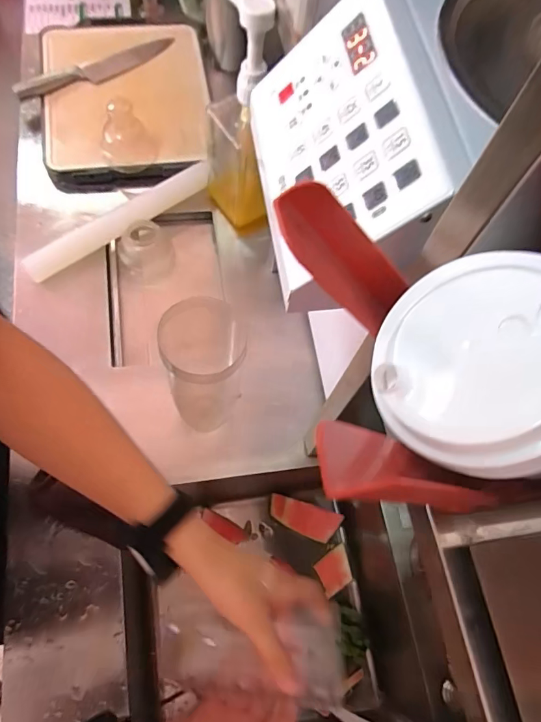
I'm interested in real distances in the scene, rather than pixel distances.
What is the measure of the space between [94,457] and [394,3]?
0.40m

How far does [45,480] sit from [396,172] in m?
0.51

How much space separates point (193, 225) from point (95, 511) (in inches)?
19.85

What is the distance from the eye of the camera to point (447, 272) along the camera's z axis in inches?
7.45

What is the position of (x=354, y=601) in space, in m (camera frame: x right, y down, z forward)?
(0.135, 0.397, 0.668)

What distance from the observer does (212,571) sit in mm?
329

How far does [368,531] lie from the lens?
0.71 m

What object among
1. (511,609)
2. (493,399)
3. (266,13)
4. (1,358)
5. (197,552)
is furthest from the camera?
(266,13)

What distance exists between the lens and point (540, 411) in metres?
0.15

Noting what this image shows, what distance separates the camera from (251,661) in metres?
0.34

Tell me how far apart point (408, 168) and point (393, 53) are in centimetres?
9.6

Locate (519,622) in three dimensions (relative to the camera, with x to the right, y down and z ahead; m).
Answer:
(0.253, 0.270, 0.424)

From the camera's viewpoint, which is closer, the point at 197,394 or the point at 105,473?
the point at 105,473

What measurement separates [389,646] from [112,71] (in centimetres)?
108.4

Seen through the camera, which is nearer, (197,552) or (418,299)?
(418,299)

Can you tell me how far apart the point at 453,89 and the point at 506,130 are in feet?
0.44

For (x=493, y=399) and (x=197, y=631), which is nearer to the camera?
(x=493, y=399)

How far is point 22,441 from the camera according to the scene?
32.3 centimetres

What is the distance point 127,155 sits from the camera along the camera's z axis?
767 millimetres

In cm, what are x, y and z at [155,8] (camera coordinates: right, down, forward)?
(-24.4, -71.6, 100.5)

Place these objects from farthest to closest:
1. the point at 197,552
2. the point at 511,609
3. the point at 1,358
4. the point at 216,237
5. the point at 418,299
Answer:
the point at 216,237 > the point at 511,609 > the point at 197,552 > the point at 1,358 > the point at 418,299

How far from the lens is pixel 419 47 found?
33.1 centimetres

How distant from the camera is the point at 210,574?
328 mm
